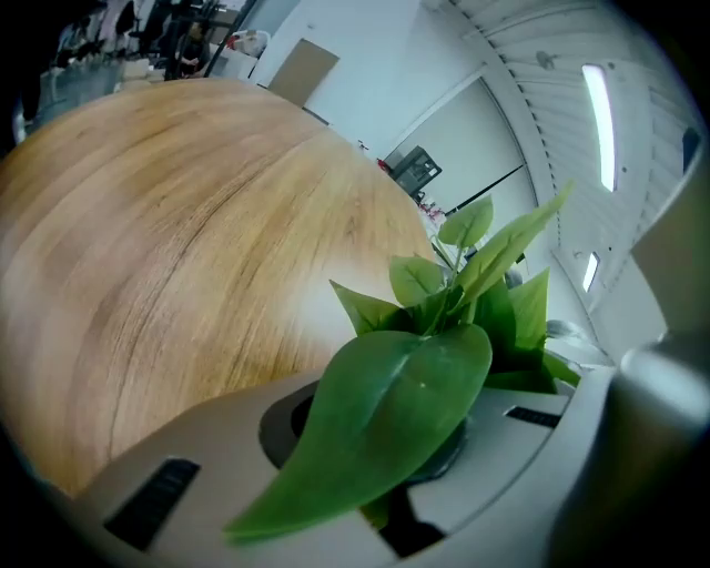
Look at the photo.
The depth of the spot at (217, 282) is 117 mm.
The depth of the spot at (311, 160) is 317 mm.
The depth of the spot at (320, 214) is 249 mm.
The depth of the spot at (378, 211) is 414 mm.
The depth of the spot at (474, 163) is 2254 mm.
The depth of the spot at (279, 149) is 261 mm.
